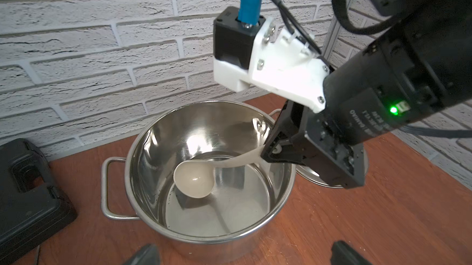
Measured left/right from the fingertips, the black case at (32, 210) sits thirty-seven centimetres to the left.
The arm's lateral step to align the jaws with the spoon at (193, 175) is ten centimetres to the left.
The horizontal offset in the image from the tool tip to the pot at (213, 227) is seven centimetres to the left.
